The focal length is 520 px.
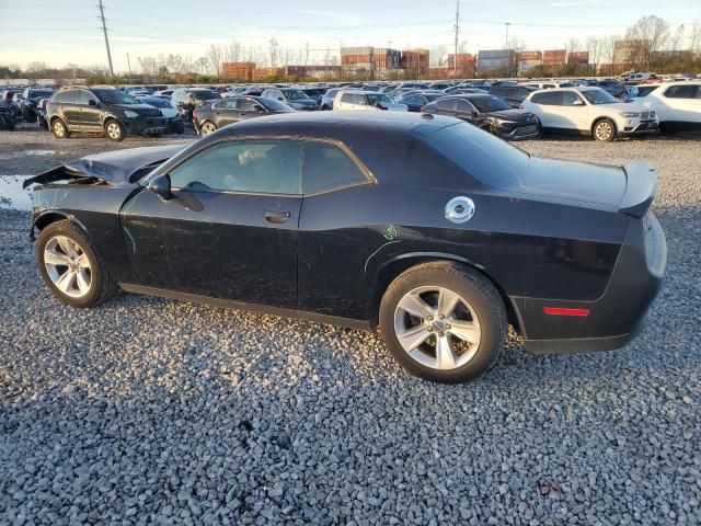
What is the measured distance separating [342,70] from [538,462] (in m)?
81.2

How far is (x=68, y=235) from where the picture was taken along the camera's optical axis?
13.8ft

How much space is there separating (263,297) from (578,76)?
61.1 m

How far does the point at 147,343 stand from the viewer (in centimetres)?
382

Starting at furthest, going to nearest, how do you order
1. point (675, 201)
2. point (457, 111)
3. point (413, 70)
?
1. point (413, 70)
2. point (457, 111)
3. point (675, 201)

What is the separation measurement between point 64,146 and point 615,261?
1727 cm

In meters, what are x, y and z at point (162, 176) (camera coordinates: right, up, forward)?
(-1.32, 0.60, 3.65)

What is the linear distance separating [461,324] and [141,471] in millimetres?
1893

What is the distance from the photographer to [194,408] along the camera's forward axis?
306 cm

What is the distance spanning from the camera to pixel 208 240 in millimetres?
3633

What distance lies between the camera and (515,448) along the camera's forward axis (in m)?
2.67

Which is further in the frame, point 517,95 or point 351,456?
point 517,95

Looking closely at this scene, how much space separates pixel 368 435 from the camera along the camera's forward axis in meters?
2.79

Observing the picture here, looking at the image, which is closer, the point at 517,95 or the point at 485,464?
the point at 485,464

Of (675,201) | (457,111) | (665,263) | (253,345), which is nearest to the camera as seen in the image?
(665,263)

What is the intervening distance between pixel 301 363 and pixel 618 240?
2055 mm

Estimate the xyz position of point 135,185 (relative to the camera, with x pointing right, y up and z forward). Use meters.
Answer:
(-1.66, 0.60, 4.01)

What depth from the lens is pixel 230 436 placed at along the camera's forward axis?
2.82m

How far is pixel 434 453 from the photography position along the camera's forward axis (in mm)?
2650

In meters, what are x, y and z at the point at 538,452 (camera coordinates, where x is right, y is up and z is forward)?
(0.95, -0.96, 2.64)

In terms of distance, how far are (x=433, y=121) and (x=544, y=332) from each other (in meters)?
1.70

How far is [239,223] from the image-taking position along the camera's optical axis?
3496 millimetres

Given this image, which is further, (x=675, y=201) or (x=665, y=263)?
(x=675, y=201)
